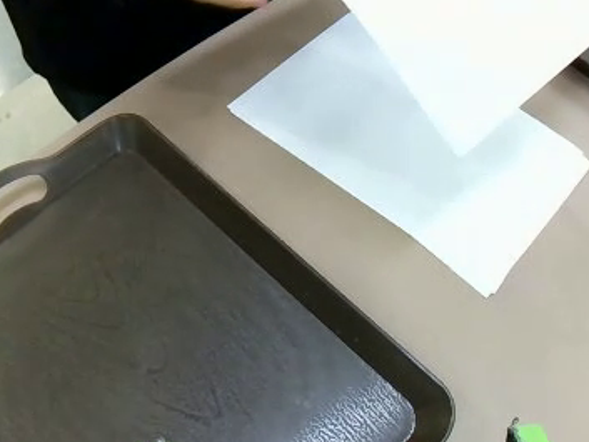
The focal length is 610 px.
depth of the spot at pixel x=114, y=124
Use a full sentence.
The camera sees the spot at pixel x=114, y=124 at a depth of 52.4 centimeters.
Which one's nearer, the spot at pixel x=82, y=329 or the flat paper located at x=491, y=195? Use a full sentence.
The nearer to the camera, of the spot at pixel x=82, y=329 and the flat paper located at x=491, y=195, is the spot at pixel x=82, y=329.
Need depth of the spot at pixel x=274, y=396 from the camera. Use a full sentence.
In this image, the depth of the spot at pixel x=274, y=396 is roughly 42.9 centimeters.
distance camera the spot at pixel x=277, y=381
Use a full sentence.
The z-distance from the camera to the spot at pixel x=277, y=381 is 43.4 centimeters.
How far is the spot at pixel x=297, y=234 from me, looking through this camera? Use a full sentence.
From where the picture was taken, the spot at pixel x=297, y=234 is about 50.7 centimeters away.
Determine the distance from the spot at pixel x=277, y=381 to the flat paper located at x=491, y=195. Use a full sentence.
Between the spot at pixel x=277, y=381 and the flat paper located at x=491, y=195, the distance is 26.5 centimeters.
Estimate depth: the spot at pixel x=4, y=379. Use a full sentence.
In this image, the depth of the spot at pixel x=4, y=379 is roughly 41.9 centimeters.
